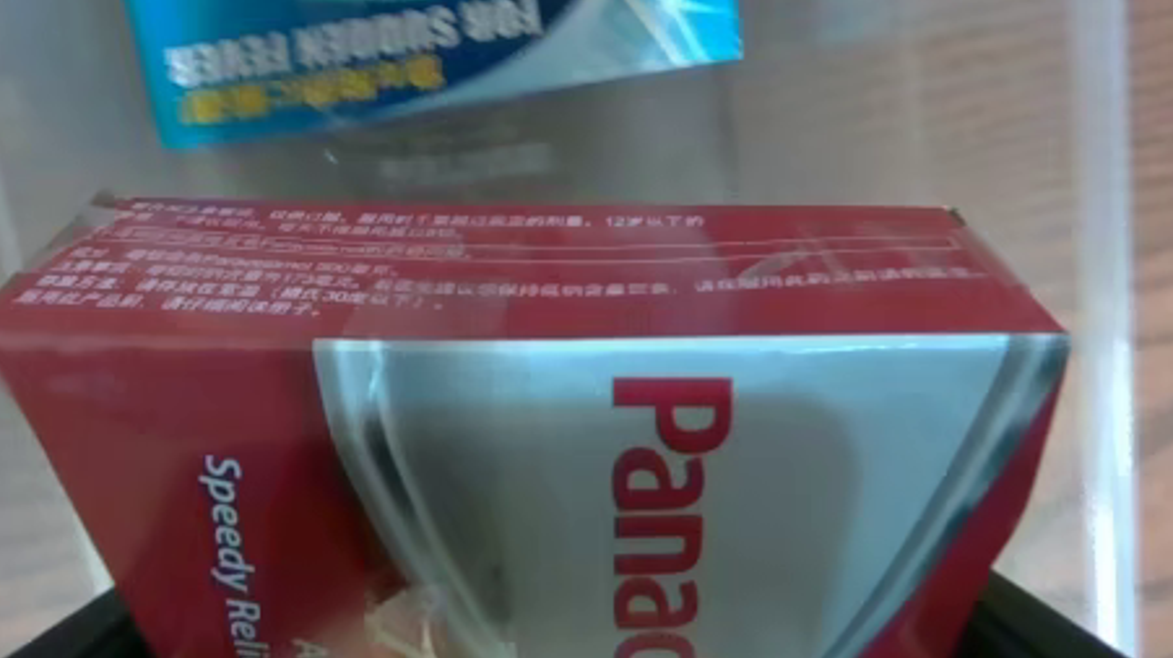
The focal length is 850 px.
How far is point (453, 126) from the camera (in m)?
0.175
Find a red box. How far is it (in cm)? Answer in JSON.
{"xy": [539, 474], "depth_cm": 5.7}
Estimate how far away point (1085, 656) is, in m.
0.059
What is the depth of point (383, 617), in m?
0.063
